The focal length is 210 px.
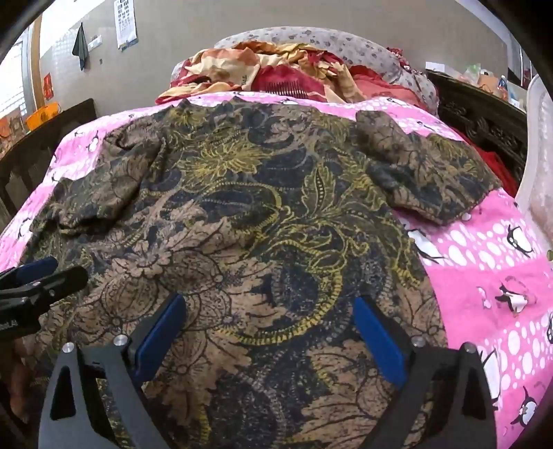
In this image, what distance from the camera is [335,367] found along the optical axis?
97mm

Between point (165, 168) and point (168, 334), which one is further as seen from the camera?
point (165, 168)

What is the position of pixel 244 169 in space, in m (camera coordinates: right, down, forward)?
(-0.023, -0.065, 0.201)

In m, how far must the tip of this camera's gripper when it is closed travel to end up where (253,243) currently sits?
0.040

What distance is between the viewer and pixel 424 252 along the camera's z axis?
13.9cm

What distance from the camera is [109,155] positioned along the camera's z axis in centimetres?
25.0

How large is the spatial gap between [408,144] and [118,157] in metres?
0.379

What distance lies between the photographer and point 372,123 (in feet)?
0.643

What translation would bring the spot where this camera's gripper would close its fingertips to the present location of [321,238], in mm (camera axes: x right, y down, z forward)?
(38, -35, 23)

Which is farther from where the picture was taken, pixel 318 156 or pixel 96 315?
pixel 318 156

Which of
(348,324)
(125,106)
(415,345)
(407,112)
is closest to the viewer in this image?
(415,345)

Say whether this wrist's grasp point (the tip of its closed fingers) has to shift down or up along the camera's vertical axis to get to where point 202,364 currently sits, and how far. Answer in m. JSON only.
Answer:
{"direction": "down", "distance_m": 0.036}

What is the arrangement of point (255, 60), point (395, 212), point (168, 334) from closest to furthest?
point (168, 334), point (395, 212), point (255, 60)

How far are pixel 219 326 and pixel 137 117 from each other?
1.240 ft

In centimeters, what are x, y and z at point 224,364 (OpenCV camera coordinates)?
(-2.4, 7.1, 10.1)

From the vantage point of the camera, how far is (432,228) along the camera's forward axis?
0.161m

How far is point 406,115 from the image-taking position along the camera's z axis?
320 millimetres

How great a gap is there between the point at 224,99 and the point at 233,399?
0.448 meters

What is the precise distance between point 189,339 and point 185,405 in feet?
0.136

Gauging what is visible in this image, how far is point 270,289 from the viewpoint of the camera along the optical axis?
0.127 m

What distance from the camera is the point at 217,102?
0.325m

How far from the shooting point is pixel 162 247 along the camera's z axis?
0.475 ft

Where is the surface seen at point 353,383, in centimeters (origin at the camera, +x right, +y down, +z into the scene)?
(4.7, 8.1, 8.9)

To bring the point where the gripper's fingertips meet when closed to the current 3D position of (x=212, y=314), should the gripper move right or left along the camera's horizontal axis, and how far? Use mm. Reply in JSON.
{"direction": "left", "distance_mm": 33}

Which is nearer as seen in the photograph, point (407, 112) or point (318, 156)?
point (318, 156)

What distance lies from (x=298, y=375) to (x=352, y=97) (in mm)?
843
